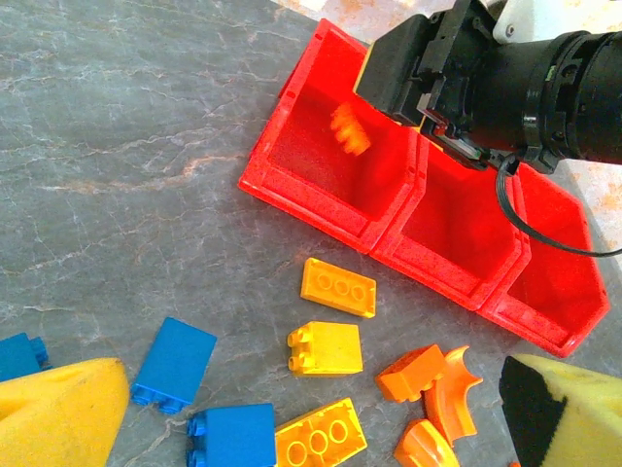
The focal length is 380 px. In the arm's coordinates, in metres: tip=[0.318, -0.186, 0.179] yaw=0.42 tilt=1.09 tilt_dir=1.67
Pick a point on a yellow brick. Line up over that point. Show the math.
Yellow brick: pixel (325, 347)
Where the gripper would land: (166, 426)
Offset right in the image ≈ 0.087 m
Offset up in the image ≈ 0.048 m
Image right, in the arm's axes = (cos(yaw), sin(yaw)) = (cos(0.42), sin(0.42)) = (0.913, 0.408)
Image up, in the arm's axes = (-sin(yaw), cos(yaw)) = (-0.408, 0.913)
Move = offset right × image right + offset up × image up = 0.087 × (0.913, 0.408) + 0.048 × (-0.408, 0.913) = (0.060, 0.079) m
New position = tip + move = (0.318, -0.186) + (0.060, 0.079) = (0.378, -0.107) m
Length of the move = √(0.060² + 0.079²) = 0.099 m
Lined up before moving (within 0.02 m)? 0.099 ≥ 0.02, so no
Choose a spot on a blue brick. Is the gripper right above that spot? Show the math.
Blue brick: pixel (167, 381)
Where the gripper would land: (166, 426)
Offset right in the image ≈ -0.009 m
Offset up in the image ≈ 0.018 m
Image right, in the arm's axes = (cos(yaw), sin(yaw)) = (cos(0.42), sin(0.42)) = (0.913, 0.408)
Image up, in the arm's axes = (-sin(yaw), cos(yaw)) = (-0.408, 0.913)
Move = offset right × image right + offset up × image up = -0.009 × (0.913, 0.408) + 0.018 × (-0.408, 0.913) = (-0.016, 0.013) m
New position = tip + move = (0.318, -0.186) + (-0.016, 0.013) = (0.302, -0.173) m
Length of the move = √((-0.016)² + 0.013²) = 0.021 m
Lined up (within 0.02 m)? 0.021 ≥ 0.02, so no
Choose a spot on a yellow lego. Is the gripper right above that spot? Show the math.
Yellow lego: pixel (331, 286)
Where the gripper would land: (166, 426)
Offset right in the image ≈ 0.106 m
Offset up in the image ≈ 0.104 m
Image right, in the arm's axes = (cos(yaw), sin(yaw)) = (cos(0.42), sin(0.42)) = (0.913, 0.408)
Image up, in the arm's axes = (-sin(yaw), cos(yaw)) = (-0.408, 0.913)
Move = offset right × image right + offset up × image up = 0.106 × (0.913, 0.408) + 0.104 × (-0.408, 0.913) = (0.054, 0.138) m
New position = tip + move = (0.318, -0.186) + (0.054, 0.138) = (0.372, -0.048) m
Length of the move = √(0.054² + 0.138²) = 0.148 m
Lined up (within 0.02 m)? 0.148 ≥ 0.02, so no
